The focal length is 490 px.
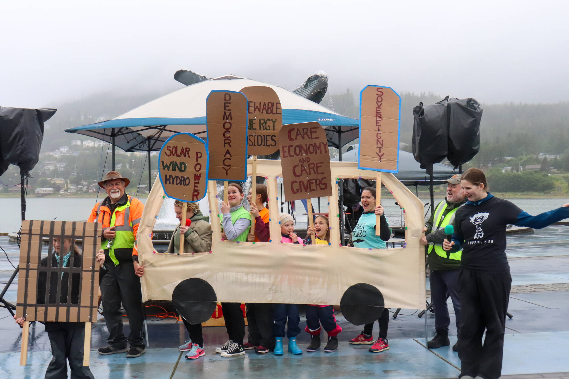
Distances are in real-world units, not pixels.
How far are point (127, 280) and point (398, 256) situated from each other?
298 centimetres

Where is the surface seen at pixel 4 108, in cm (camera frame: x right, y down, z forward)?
(-380, -111, 659)

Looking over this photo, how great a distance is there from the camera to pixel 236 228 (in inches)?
202

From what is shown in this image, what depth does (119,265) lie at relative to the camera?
17.6 ft

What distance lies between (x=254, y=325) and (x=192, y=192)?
1756mm

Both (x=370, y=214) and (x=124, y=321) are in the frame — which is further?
(x=124, y=321)

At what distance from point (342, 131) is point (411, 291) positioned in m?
4.66

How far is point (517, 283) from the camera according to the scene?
9562 millimetres

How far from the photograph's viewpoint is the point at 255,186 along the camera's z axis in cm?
518

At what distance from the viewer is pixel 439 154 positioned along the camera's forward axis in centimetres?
648

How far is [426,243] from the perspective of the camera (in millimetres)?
5215

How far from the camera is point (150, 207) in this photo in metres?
5.14

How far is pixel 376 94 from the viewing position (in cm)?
530

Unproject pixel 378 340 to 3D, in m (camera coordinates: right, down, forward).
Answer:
(1.04, 1.68, 5.36)

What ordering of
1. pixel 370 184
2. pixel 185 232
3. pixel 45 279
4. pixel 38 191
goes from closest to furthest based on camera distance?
1. pixel 45 279
2. pixel 185 232
3. pixel 370 184
4. pixel 38 191

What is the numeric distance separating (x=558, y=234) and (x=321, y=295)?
20.2 meters

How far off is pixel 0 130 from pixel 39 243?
299cm

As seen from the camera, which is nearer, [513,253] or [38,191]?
[513,253]

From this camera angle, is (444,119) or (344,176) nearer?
(344,176)

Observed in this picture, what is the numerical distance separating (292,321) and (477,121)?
3558 mm

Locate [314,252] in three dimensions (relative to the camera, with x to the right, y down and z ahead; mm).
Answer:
(327, 679, 5211)

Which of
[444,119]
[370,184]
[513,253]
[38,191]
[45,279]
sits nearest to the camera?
[45,279]

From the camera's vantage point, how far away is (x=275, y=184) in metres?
5.31
